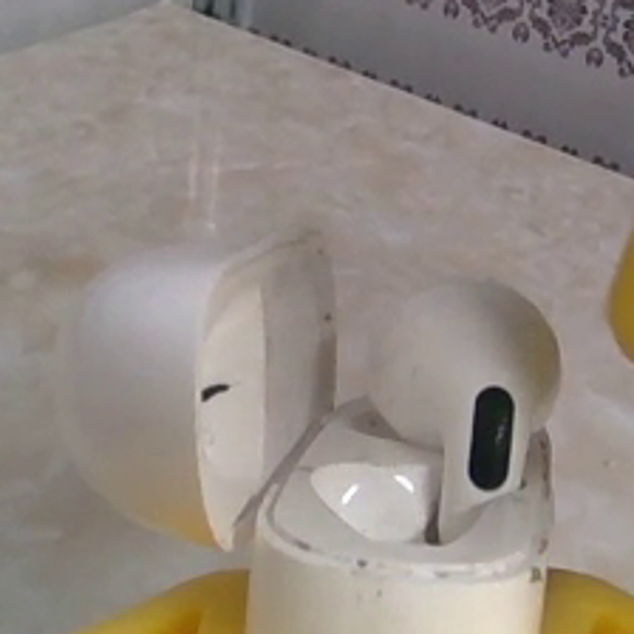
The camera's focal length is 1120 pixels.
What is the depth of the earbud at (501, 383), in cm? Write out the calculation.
Actual size ≈ 1.4 cm
Edge pixels: (400, 434), (559, 354)
Apparent size = √((559 - 400)² + (434 - 354)²) = 178 px
Distance = focal length × actual size / apparent size = 1120 × 1.4 / 178 = 8.8 cm
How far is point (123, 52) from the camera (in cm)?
79.7
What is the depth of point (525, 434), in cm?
8.5
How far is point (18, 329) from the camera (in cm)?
50.3
